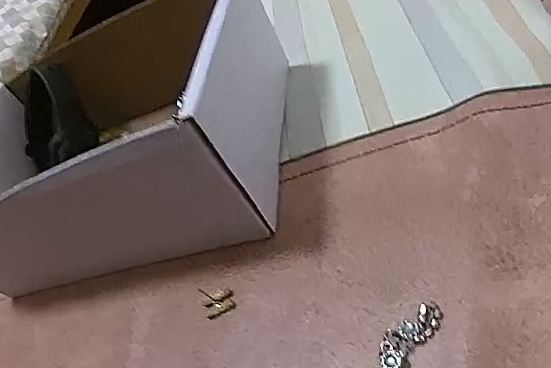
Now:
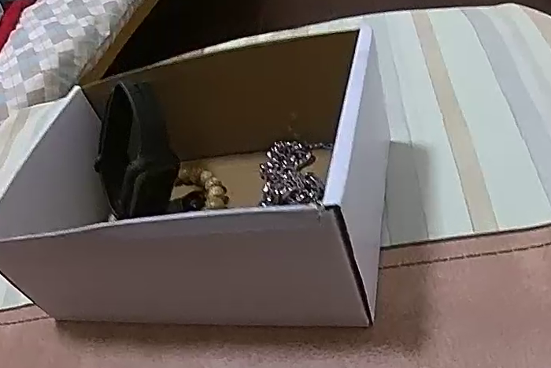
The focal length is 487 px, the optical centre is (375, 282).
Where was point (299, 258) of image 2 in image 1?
[179, 178]
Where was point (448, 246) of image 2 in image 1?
[344, 148]
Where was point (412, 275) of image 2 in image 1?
[311, 182]
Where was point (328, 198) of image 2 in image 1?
[184, 113]
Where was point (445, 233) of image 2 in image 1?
[341, 137]
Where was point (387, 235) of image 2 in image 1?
[286, 150]
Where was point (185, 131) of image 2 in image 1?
[101, 100]
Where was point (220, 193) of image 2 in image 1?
hidden
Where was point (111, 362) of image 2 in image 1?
[57, 322]
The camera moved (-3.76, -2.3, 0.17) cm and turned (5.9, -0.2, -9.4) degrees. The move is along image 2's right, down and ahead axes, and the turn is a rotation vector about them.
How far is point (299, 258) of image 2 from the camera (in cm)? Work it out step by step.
In image 1: (179, 178)
Lens distortion: too large to triangulate
Depth ≈ 16.1 cm
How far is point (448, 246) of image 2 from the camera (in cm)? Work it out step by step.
In image 1: (344, 148)
Lens distortion: small
Corrected for the turn = (344, 148) rotated by (-5.9, 0.2, 9.4) degrees = (364, 197)
Parallax in x = 364 − 448 = -84 px
Pixels from centre = 364 − 375 = -11 px
Depth = (focal length × move right − pixels from centre × move ahead) / parallax = (487 × (-3.76) − (-11) × 0.17) / (-84) = (-1831.12 − (-1.87)) / (-84) = -1829.25 / (-84) = 21.8 cm
